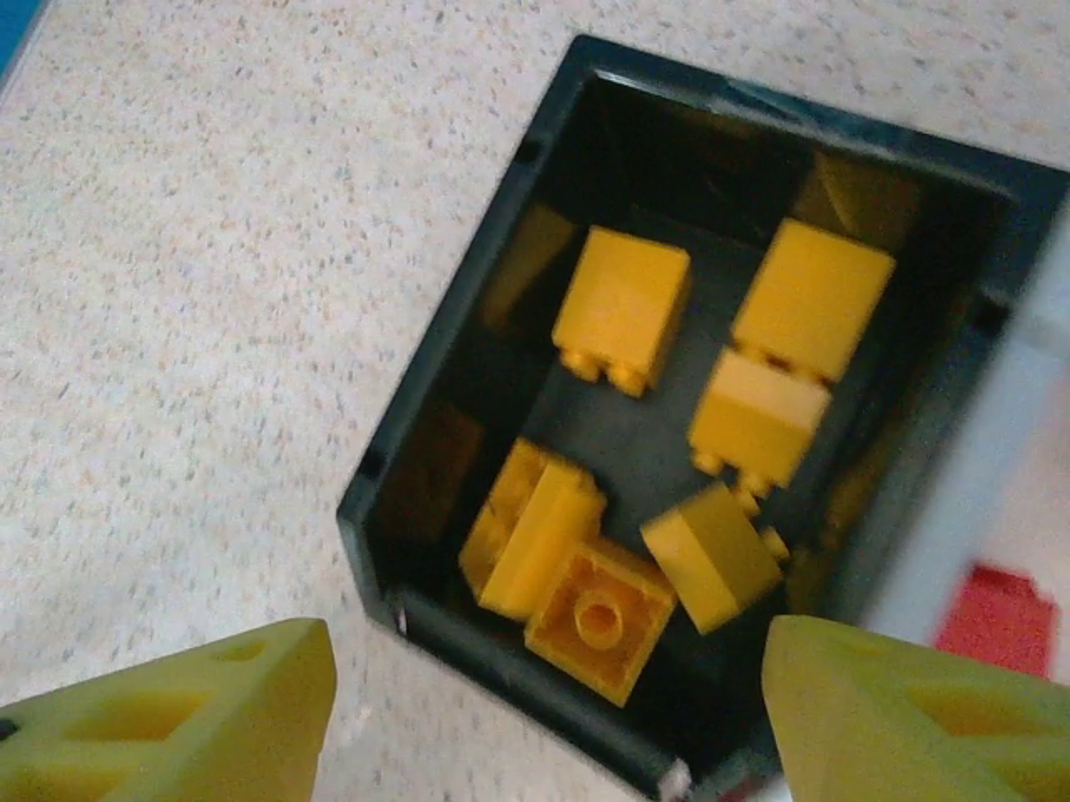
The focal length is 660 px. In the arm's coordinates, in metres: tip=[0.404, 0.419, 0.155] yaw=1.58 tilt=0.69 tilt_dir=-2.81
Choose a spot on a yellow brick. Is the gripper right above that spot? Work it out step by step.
Yellow brick: at (599, 619)
Spot straight below the gripper: (633, 592)
Offset right in the picture ≈ -0.009 m
Offset up in the picture ≈ -0.007 m
Picture right, in the arm's axes = (cos(yaw), sin(yaw)) = (cos(1.58), sin(1.58)) = (-0.009, 1.000)
Picture up, in the arm's axes = (-sin(yaw), cos(yaw)) = (-1.000, -0.009)
Move = offset right × picture right + offset up × picture up = -0.009 × (-0.009, 1.000) + (-0.007) × (-1.000, -0.009) = (0.007, -0.009) m
Target = tip + move = (0.404, 0.419) + (0.007, -0.009) = (0.411, 0.410) m
Distance to move = √(0.007² + (-0.009)²) = 0.011 m
Lined up (within 0.02 m)? 0.011 < 0.02, so yes
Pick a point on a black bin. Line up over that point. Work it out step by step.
Black bin: at (647, 146)
Spot straight below the gripper: (633, 592)
Offset right in the picture ≈ 0.012 m
Offset up in the picture ≈ 0.125 m
Picture right, in the arm's axes = (cos(yaw), sin(yaw)) = (cos(1.58), sin(1.58)) = (-0.009, 1.000)
Picture up, in the arm's axes = (-sin(yaw), cos(yaw)) = (-1.000, -0.009)
Move = offset right × picture right + offset up × picture up = 0.012 × (-0.009, 1.000) + 0.125 × (-1.000, -0.009) = (-0.125, 0.011) m
Target = tip + move = (0.404, 0.419) + (-0.125, 0.011) = (0.279, 0.430) m
Distance to move = √((-0.125)² + 0.011²) = 0.125 m
Already lined up (within 0.02 m)? 0.125 ≥ 0.02, so no
